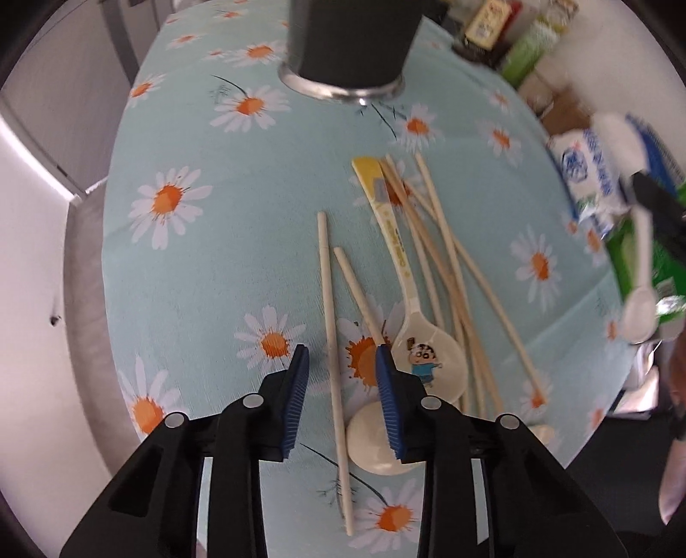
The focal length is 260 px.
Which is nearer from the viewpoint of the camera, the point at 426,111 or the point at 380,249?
the point at 380,249

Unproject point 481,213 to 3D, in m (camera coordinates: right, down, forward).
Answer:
(0.100, -0.054, 0.170)

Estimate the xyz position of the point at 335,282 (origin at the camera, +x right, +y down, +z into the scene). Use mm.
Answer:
(-5, -2, 142)

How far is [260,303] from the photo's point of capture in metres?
0.133

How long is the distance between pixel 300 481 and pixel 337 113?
24.6 centimetres

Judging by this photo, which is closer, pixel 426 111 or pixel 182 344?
pixel 182 344

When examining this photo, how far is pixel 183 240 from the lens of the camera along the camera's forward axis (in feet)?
0.438

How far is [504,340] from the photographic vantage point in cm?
15.0

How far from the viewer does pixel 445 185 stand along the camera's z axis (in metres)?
0.170

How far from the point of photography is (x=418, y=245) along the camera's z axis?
15.3cm

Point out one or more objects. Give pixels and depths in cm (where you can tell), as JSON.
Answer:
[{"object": "black cup", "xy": [350, 43]}, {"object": "cream ladle", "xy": [372, 442], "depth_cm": 11.5}, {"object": "cartoon-print spoon", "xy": [425, 356], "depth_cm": 13.7}]

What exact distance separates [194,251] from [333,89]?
0.529 ft

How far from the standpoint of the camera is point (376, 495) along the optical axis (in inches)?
4.61

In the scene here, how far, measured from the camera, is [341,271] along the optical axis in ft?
0.473

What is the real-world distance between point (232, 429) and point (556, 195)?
12.48 inches

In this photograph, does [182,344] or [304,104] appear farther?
[304,104]

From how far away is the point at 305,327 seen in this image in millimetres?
134

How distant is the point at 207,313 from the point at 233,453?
3.57 inches
